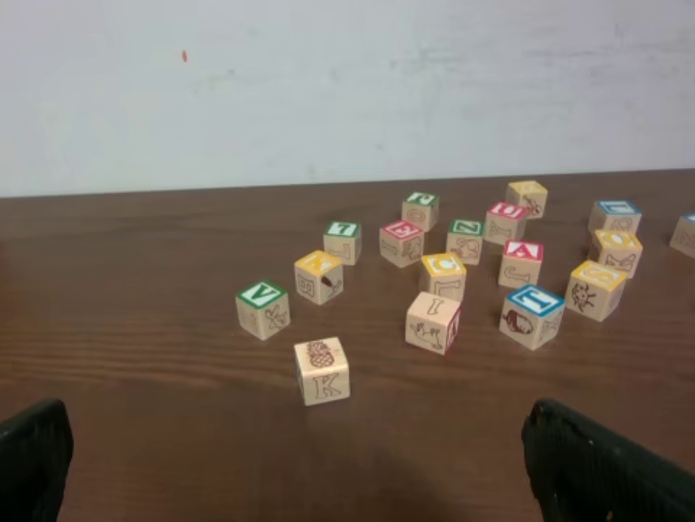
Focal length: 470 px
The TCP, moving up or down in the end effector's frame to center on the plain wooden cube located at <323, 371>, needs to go 11.7 centimetres down.
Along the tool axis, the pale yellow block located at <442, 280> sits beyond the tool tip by 25.4 centimetres.
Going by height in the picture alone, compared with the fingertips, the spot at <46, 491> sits lower.
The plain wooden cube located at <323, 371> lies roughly 20.0 centimetres from the fingertips.
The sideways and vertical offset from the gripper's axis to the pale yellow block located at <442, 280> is 11.7 centimetres right and 10.3 centimetres down.
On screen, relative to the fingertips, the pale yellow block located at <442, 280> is higher.
